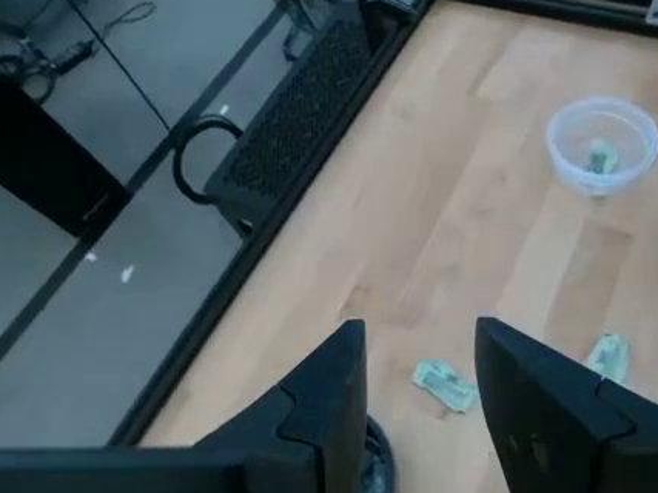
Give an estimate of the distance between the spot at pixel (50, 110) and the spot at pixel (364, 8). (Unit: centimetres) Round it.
Around 196 cm

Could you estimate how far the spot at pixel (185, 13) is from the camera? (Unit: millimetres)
Around 2355 mm

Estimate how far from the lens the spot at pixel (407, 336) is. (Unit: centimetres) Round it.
Around 48 cm

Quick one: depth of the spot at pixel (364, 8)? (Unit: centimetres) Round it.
Around 70 cm

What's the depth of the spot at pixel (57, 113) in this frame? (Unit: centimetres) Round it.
Around 219 cm

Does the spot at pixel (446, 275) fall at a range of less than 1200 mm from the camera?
Yes

